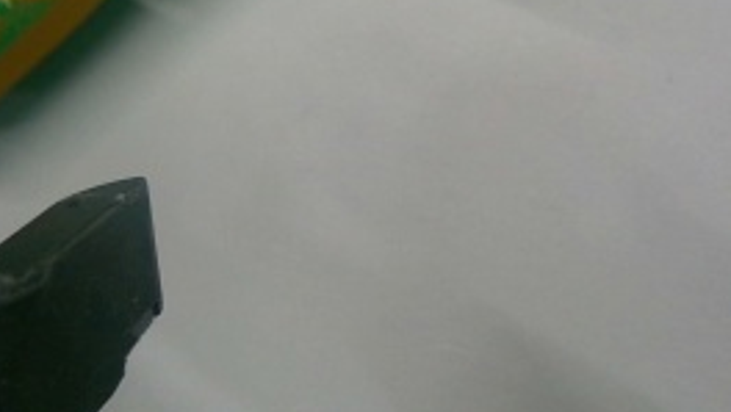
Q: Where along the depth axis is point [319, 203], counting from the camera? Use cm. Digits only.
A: 17
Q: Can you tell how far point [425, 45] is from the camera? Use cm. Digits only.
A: 19
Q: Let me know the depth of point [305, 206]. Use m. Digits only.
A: 0.17
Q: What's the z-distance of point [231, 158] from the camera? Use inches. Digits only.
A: 7
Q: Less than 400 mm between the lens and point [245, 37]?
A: yes
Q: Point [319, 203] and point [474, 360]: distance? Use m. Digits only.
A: 0.06
